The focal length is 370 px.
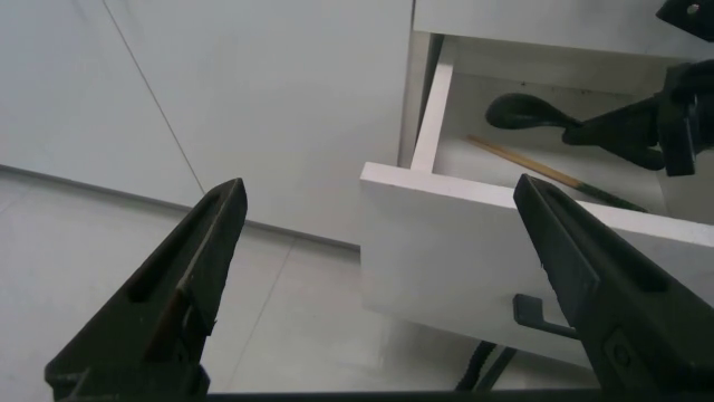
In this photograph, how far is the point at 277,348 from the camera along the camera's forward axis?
691 mm

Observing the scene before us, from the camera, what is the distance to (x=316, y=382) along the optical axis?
65.9cm

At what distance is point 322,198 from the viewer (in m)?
0.639

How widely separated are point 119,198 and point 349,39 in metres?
0.775

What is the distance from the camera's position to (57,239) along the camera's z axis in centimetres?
82.8

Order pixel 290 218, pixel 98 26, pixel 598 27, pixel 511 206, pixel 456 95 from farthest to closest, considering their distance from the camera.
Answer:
pixel 290 218 > pixel 456 95 > pixel 98 26 > pixel 598 27 > pixel 511 206

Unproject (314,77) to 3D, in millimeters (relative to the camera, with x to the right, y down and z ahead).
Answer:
(-52, -164, 461)

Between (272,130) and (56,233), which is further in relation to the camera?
(56,233)

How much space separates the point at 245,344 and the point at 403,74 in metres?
0.564

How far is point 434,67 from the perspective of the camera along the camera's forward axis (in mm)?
445

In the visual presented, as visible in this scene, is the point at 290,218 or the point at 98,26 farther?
the point at 290,218

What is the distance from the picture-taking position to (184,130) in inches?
23.34

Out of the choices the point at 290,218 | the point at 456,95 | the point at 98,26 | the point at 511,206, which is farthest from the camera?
the point at 290,218

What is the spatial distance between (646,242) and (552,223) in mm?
179

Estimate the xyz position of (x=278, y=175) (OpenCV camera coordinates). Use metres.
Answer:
(-0.131, -0.054, 0.622)

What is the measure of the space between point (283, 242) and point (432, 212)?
62.1 centimetres

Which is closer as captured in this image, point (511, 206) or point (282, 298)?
point (511, 206)

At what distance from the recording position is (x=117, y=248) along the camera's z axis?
0.813 meters

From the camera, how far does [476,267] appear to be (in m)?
0.287

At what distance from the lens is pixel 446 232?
0.265 meters

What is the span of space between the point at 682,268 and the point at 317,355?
585 mm

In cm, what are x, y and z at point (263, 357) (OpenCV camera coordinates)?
(-17.1, 28.2, 68.1)

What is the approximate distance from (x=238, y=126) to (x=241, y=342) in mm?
410
